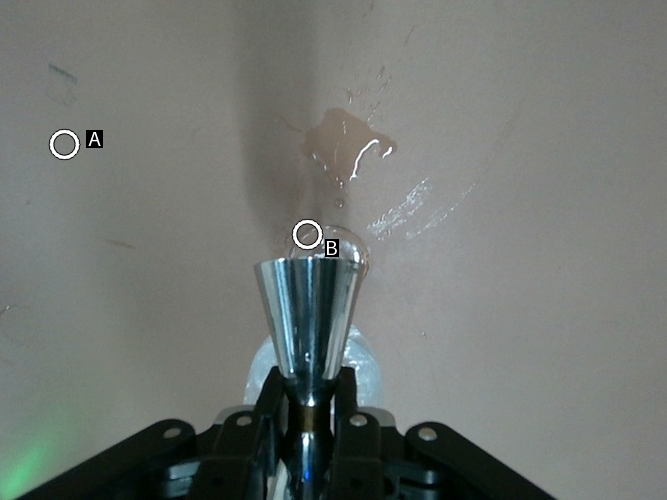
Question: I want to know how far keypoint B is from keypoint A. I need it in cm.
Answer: 20.2 cm

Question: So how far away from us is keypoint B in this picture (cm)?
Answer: 34.2 cm

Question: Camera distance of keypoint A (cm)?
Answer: 31.3 cm

